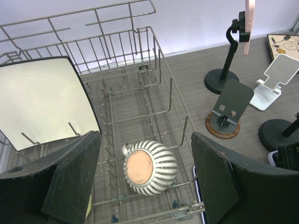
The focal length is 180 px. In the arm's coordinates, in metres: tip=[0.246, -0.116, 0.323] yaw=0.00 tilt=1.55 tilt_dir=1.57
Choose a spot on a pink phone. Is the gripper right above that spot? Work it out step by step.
Pink phone: pixel (250, 21)
Spot straight below the gripper: (156, 210)
Offset right in the image ~ 0.220 m
Offset up in the image ~ 0.322 m
Image right, in the arm's axes = (cos(yaw), sin(yaw)) = (cos(0.00), sin(0.00)) = (1.000, 0.000)
Image up, in the arm's axes = (-sin(yaw), cos(yaw)) = (0.000, 1.000)
Move = offset right * image right + offset up * image up = 0.220 * (1.000, 0.000) + 0.322 * (0.000, 1.000) = (0.220, 0.322) m
New position = tip + move = (0.246, -0.116) + (0.220, 0.322) = (0.466, 0.206) m
Length of the move = sqrt(0.220**2 + 0.322**2) = 0.390 m
Lined up (within 0.02 m)? 0.390 >= 0.02, so no
